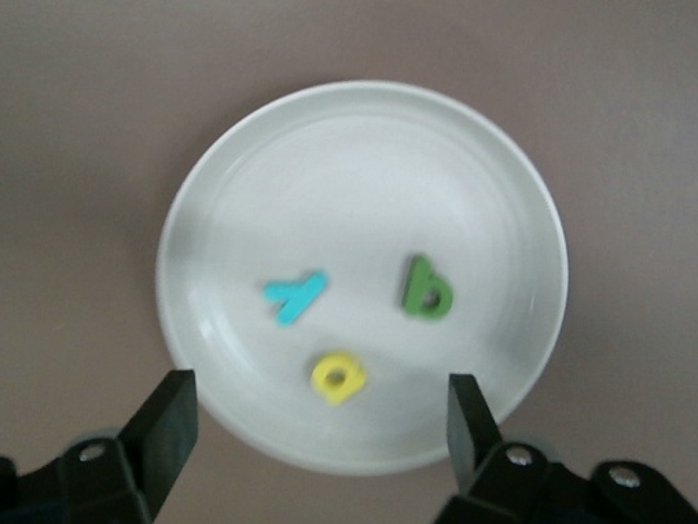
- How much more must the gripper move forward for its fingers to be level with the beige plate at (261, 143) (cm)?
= 10.1
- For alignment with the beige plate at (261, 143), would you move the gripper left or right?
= left
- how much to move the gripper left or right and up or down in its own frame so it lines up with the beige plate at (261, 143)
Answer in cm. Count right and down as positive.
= [-3.6, -7.6]
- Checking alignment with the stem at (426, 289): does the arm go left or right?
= right
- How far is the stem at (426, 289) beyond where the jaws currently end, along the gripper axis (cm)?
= 11.4
